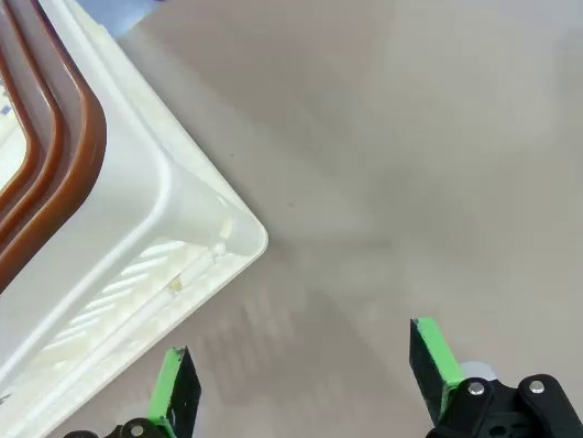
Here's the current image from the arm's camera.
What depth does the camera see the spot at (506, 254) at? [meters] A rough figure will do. 0.25 m or so.
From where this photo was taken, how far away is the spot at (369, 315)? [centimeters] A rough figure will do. Its depth is about 25 cm.
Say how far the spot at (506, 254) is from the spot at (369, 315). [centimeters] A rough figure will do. My estimate is 11 cm.
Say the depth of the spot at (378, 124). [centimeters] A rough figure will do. It's 27 cm away.
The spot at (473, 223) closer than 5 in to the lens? No.
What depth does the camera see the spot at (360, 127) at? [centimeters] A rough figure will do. 27 cm from the camera.
